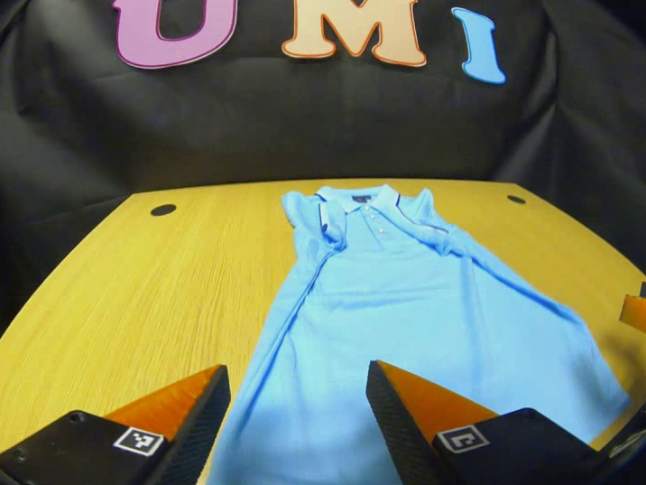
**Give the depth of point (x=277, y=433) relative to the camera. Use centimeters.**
roughly 16.3 centimeters

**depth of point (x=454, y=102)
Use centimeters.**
roughly 58.2 centimeters

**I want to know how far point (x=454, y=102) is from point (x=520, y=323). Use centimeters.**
roughly 59.9 centimeters

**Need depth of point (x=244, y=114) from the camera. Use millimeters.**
roughly 517 millimeters

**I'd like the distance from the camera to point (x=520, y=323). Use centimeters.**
roughly 25.2 centimeters

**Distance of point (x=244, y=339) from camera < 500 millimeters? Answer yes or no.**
yes

